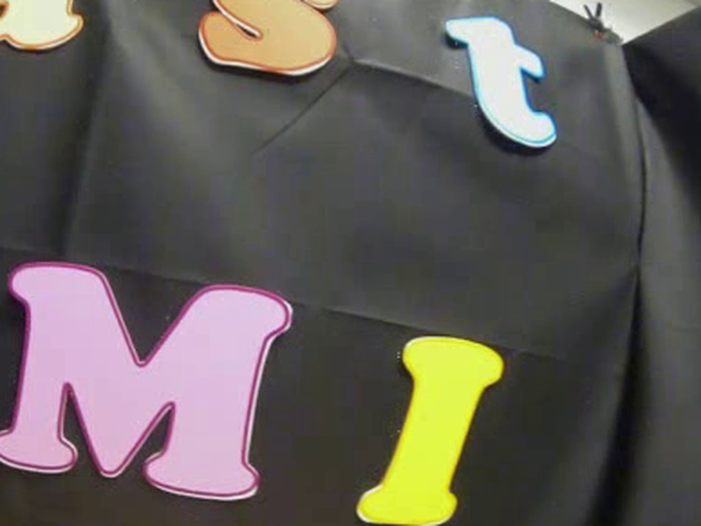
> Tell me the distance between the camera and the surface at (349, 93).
Approximately 860 mm
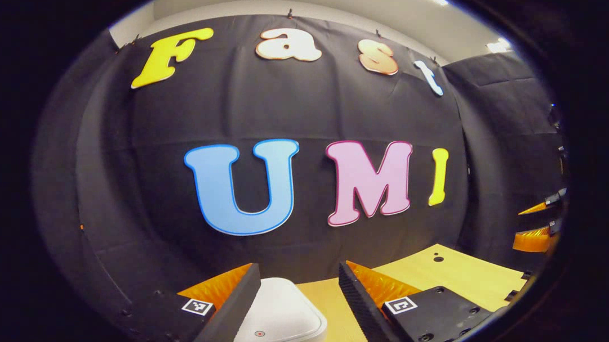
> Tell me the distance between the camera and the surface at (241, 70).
Approximately 454 mm
